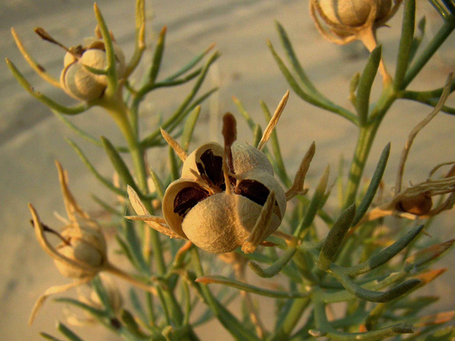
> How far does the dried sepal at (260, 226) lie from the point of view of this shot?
Around 41 millimetres.
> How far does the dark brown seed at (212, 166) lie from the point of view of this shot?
Around 46 millimetres.
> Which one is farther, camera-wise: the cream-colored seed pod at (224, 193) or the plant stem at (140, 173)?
The plant stem.
